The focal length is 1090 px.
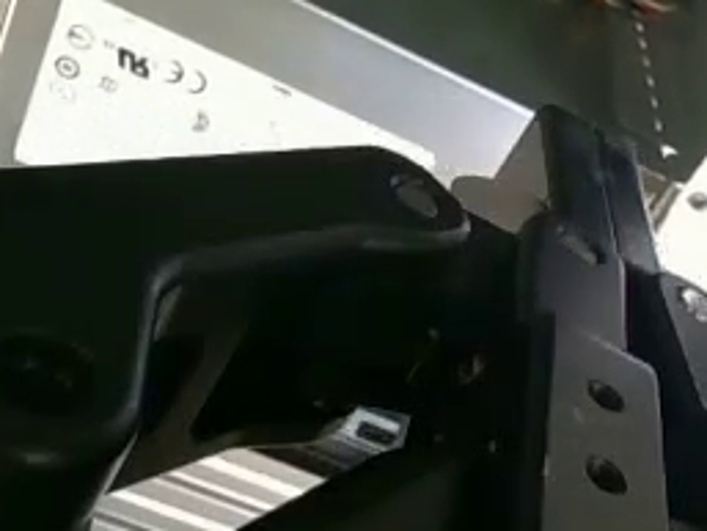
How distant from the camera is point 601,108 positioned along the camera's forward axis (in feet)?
0.748

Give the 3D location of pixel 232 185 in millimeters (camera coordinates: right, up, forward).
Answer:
(-11, 7, 101)

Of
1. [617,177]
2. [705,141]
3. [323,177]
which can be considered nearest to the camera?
[323,177]

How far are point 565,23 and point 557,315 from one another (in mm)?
175

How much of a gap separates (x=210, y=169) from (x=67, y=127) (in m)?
0.141

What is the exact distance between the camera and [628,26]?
274 mm

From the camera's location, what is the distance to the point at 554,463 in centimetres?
7.9

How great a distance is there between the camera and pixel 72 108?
230 mm

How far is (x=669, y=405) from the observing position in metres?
0.105

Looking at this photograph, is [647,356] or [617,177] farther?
[617,177]

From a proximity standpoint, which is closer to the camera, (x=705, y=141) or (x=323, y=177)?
(x=323, y=177)

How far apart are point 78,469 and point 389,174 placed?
5.1cm

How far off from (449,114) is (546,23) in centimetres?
5.3

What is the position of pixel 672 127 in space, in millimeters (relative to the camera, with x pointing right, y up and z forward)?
(68, 29, 225)

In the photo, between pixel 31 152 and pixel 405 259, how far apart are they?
154mm

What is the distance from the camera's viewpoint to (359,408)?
0.111 meters

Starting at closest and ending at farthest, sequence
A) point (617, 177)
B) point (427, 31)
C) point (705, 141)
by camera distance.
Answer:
point (617, 177) → point (705, 141) → point (427, 31)

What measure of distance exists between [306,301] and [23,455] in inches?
1.40

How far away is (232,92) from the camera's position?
22.2 cm

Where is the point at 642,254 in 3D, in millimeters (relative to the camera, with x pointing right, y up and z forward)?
(34, 1, 125)

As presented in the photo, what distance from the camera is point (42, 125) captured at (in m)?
0.234

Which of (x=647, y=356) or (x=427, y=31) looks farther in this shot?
(x=427, y=31)

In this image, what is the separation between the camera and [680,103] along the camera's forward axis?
0.231 meters
